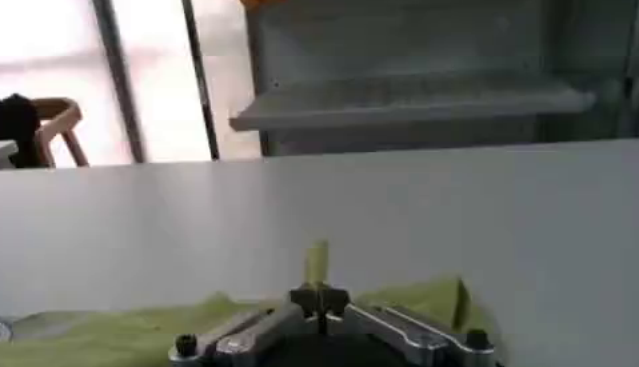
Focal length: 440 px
Q: The spot at (x=415, y=60) farther than the spot at (x=567, y=206) by? Answer in a sentence.
A: The gap is 1.00 m.
Q: The spot at (x=502, y=156) and the spot at (x=542, y=31): how much farther off is the second one? Answer in a sentence.
A: The spot at (x=542, y=31) is 0.78 m farther back.
Q: From the camera, how far is the spot at (x=158, y=43)? Tell me briefly.
A: Depth: 1.77 m.
Q: depth of the spot at (x=303, y=82)
Tell me briefly.
A: Around 1.50 m.
